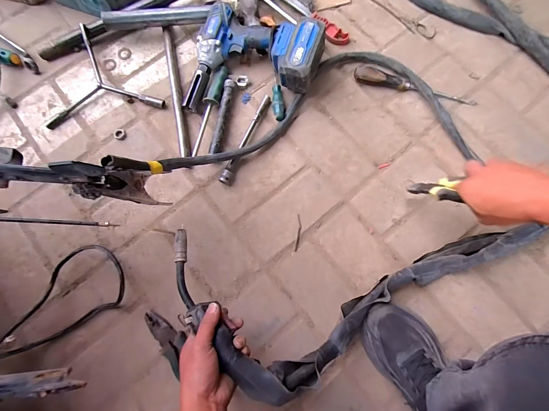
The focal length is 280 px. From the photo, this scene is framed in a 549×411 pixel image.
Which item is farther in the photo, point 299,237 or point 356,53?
point 356,53

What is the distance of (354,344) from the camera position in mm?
488

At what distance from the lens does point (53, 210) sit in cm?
54.8

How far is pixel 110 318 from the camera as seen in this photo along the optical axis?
50.1 centimetres

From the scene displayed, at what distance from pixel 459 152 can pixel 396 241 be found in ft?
0.73

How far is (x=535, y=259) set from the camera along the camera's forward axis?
0.52 m

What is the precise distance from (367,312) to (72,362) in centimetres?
50.9

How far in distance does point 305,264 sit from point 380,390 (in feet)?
0.79

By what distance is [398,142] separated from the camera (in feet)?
1.88

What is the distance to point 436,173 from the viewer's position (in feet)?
1.82

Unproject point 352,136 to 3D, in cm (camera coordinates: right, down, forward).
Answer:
(15.8, -14.2, 57.2)

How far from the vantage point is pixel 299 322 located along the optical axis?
49.5 cm

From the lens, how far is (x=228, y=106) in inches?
22.31

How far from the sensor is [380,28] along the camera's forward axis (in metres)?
0.63

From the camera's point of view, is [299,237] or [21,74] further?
[21,74]

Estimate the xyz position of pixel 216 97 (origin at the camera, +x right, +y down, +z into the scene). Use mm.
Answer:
(-116, -215, 556)

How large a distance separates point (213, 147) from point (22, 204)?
0.38m

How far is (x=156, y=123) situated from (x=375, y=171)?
0.45 m

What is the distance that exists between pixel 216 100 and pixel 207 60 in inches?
3.09

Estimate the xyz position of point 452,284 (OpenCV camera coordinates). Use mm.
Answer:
(321, 142, 507)

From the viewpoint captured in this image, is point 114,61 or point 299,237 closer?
point 299,237
